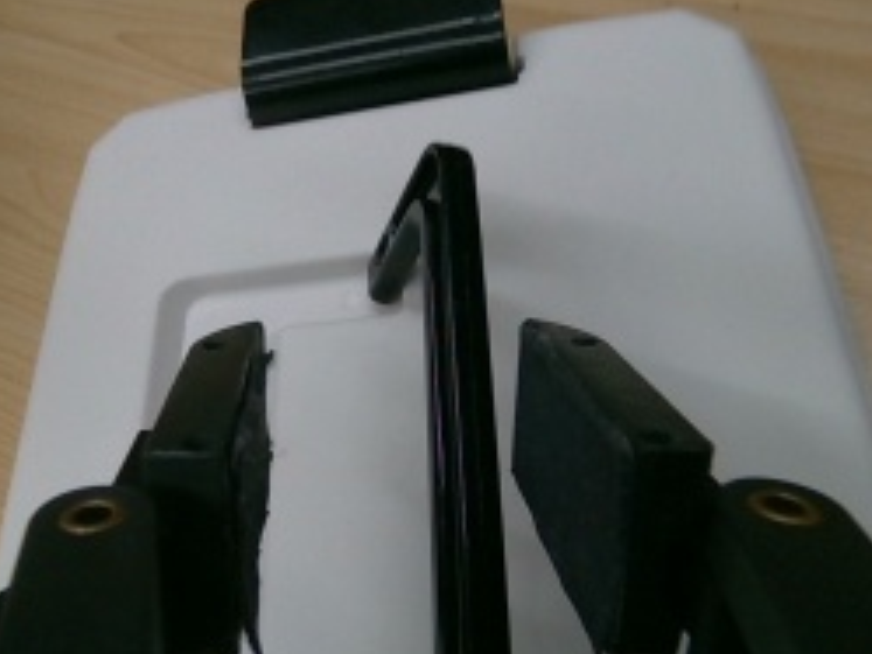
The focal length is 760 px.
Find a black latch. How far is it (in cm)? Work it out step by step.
Location: (376, 33)
Opposite edges: (243, 59), (502, 14)
Span in pixels = √((502 - 243)² + (59 - 14)²) = 263 px
True span ≈ 6.4 cm
Distance from the camera = focal length × true span / span in pixels = 760 × 6.4 / 263 = 18.5 cm
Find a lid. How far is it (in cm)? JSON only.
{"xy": [677, 173], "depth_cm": 16.5}
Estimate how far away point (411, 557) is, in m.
0.142
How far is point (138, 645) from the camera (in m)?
0.054
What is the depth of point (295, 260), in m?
0.179
